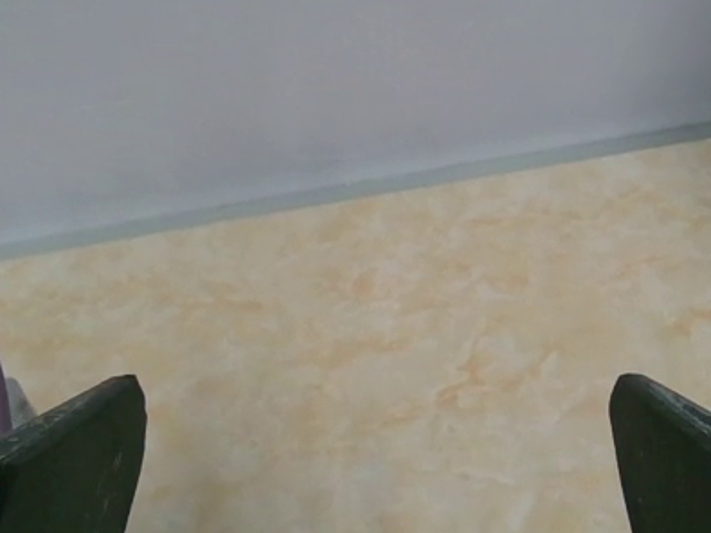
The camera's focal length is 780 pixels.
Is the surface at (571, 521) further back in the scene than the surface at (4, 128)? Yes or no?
no

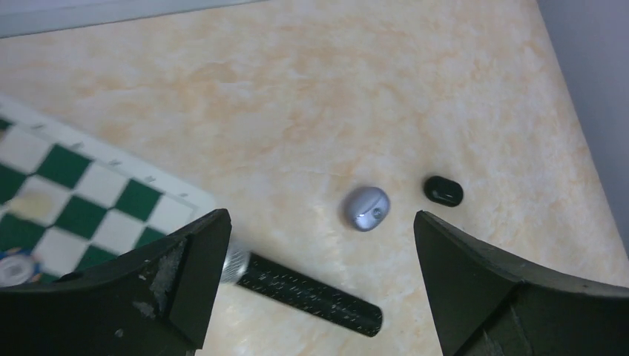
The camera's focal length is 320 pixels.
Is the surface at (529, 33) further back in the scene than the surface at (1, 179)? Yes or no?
yes

